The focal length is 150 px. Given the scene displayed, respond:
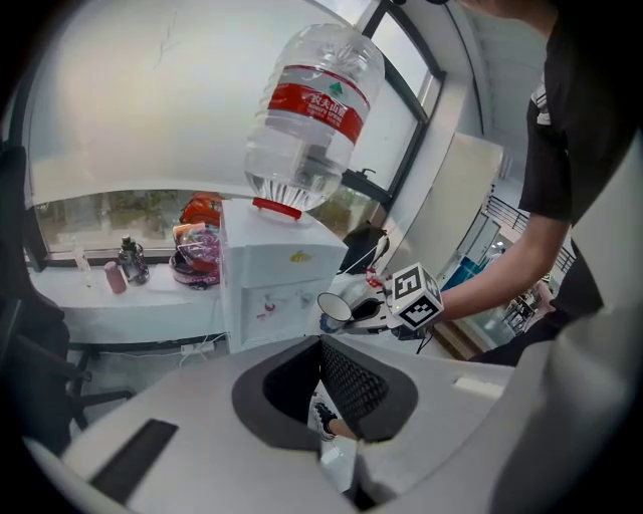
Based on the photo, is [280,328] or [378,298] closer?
[378,298]

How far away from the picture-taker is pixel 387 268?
138.2 cm

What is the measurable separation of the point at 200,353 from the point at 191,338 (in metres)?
0.106

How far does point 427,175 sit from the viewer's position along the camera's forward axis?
104.7 centimetres

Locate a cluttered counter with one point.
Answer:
(150, 292)

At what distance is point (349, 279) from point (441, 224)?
34.39 inches

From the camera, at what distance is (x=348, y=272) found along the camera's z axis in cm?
117.0

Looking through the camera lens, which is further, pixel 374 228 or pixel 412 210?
pixel 412 210

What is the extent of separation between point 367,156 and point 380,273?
0.983 m

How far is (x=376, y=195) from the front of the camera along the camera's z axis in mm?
1204

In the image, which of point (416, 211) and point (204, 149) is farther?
point (416, 211)

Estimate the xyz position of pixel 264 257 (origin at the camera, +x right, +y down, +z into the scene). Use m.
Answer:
(-0.106, 0.000, 0.275)

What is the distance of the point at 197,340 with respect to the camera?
25.38 inches

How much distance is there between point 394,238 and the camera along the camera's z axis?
1.331 m

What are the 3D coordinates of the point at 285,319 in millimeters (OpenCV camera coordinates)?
(-122, 216, 496)

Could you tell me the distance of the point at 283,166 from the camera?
257 mm

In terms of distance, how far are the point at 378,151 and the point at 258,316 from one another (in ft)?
4.179

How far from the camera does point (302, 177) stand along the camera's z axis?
27.5 centimetres
